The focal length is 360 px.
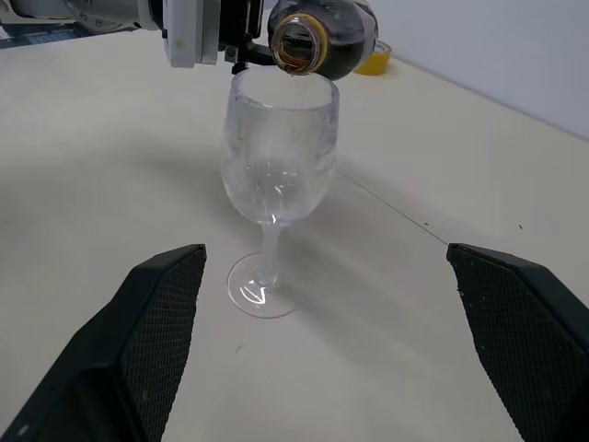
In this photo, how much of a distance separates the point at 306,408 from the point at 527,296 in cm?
18.6

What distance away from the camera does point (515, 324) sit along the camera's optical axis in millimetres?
73

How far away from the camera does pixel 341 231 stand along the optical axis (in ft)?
1.143

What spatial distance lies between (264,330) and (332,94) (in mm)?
166

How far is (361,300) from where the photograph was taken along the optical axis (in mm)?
290

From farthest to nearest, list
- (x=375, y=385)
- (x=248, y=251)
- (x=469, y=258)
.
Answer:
1. (x=248, y=251)
2. (x=375, y=385)
3. (x=469, y=258)

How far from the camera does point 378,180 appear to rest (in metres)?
0.420

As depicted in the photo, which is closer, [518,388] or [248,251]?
[518,388]

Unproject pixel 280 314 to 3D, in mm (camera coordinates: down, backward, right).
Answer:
(70, -273, -7)

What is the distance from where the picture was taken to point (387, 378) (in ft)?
0.798

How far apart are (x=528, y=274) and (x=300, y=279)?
233 millimetres

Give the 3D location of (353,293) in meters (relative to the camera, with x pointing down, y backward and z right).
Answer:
(0.059, -0.295, 0.052)

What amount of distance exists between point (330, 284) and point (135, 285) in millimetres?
241

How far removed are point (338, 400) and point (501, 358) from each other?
0.173 meters

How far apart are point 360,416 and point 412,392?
41 mm

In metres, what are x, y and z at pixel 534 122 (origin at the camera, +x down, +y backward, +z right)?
(-0.161, -0.593, 0.404)

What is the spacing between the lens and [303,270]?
308 mm

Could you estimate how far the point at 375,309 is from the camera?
286mm

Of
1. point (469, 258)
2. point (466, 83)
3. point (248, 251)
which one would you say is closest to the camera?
point (469, 258)

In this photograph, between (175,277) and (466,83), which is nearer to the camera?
(175,277)

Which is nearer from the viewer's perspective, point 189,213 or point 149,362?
point 149,362

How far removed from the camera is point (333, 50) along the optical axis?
0.200 meters

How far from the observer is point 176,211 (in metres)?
0.342
